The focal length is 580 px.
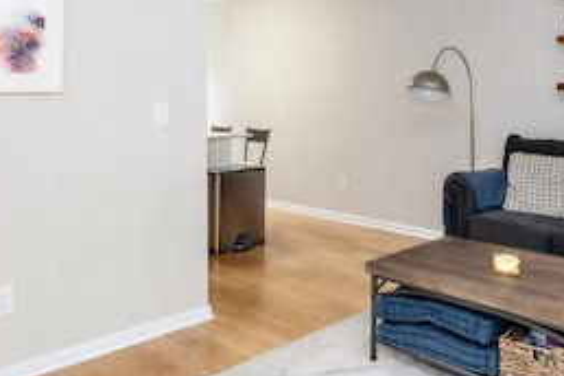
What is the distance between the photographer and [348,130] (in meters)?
5.56

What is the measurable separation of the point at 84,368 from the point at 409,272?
159 centimetres

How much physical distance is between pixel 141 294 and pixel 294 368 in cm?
99

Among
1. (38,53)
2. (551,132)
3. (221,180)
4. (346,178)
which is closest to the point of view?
(38,53)

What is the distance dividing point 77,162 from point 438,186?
9.29 ft

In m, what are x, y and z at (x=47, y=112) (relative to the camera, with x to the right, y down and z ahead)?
(-1.02, -0.37, 3.00)

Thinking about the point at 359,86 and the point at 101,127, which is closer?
the point at 101,127

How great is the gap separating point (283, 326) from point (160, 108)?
52.3 inches

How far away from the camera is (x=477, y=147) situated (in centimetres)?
451

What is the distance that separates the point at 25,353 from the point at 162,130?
1163 millimetres

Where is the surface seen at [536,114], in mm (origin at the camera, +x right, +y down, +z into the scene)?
(1906, -541, 4034)

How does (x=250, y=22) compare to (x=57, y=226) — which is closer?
(x=57, y=226)

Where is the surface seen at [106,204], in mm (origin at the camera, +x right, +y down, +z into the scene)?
(-808, 53, 3208)

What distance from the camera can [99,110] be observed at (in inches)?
123

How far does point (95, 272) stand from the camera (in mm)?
3221

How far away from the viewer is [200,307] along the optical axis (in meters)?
3.55

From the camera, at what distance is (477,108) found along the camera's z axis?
14.6ft

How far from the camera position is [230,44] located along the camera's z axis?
6922mm

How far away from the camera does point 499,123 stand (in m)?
4.31

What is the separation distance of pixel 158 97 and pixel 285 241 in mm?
2161

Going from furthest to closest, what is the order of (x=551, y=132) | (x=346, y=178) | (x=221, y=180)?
1. (x=346, y=178)
2. (x=221, y=180)
3. (x=551, y=132)

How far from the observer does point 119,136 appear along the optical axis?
3.20 meters

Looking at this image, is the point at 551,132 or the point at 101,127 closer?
the point at 101,127
